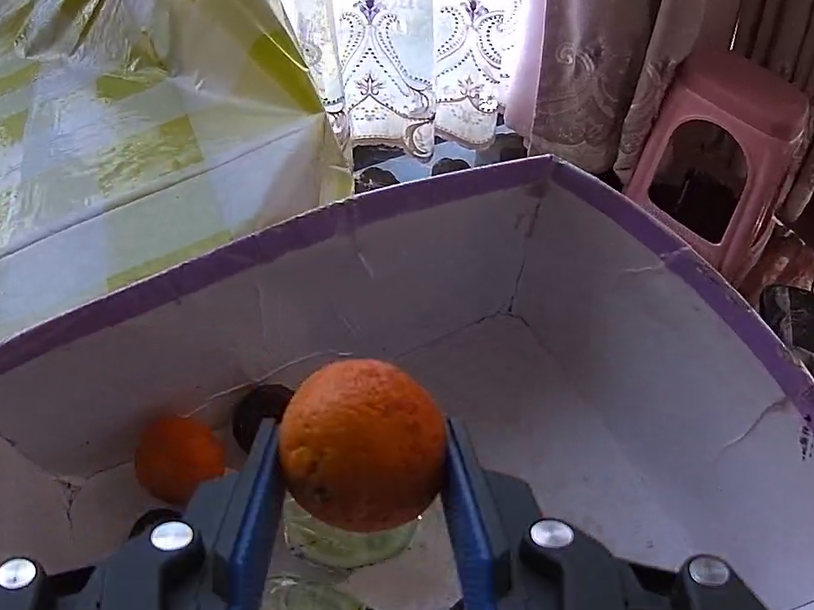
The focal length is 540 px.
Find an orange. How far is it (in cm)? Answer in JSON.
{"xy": [364, 439], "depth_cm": 10.0}
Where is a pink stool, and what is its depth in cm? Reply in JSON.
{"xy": [725, 92], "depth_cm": 76.9}
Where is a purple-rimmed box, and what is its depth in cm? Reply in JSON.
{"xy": [600, 365], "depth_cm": 26.3}
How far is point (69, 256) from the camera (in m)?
0.22
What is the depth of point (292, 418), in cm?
10.8
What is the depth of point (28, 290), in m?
0.20
